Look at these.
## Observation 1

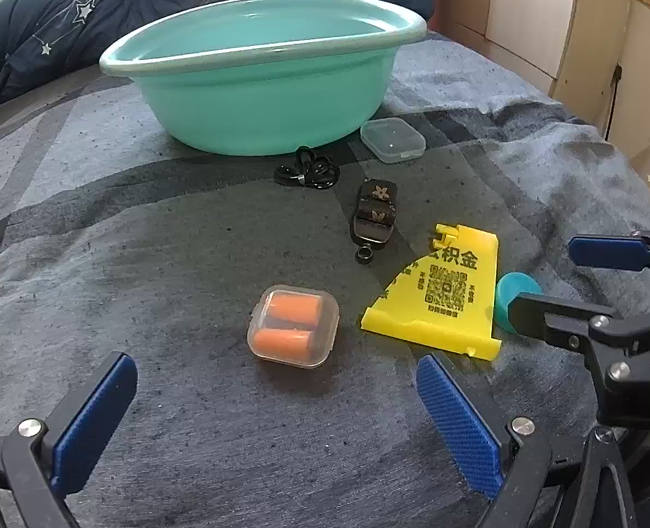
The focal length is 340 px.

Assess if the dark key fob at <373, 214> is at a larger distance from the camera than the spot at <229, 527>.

Yes.

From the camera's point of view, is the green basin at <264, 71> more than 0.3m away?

No.

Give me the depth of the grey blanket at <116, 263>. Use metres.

The depth is 0.168m.

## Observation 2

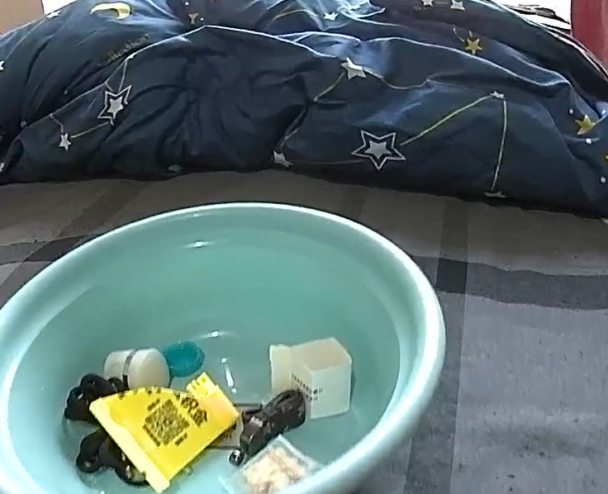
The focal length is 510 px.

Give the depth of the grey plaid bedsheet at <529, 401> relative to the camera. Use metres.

About 0.314m from the camera.

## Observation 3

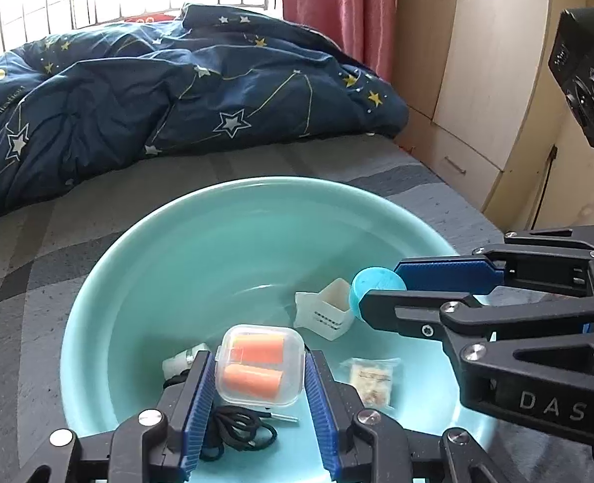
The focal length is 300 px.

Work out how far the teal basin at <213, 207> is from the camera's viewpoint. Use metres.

The teal basin at <213, 207> sits about 0.242m away.

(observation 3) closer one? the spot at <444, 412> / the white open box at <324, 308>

The spot at <444, 412> is nearer.

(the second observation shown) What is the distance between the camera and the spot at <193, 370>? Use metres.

It's about 0.358m away.

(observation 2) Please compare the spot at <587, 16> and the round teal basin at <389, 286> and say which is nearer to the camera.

The closer one is the round teal basin at <389, 286>.

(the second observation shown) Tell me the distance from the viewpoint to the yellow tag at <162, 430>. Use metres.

The yellow tag at <162, 430> sits about 0.279m away.

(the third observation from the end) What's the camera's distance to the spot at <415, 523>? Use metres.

Its depth is about 0.095m.

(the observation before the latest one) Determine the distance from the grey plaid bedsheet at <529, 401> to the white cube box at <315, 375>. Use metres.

It's about 0.153m.

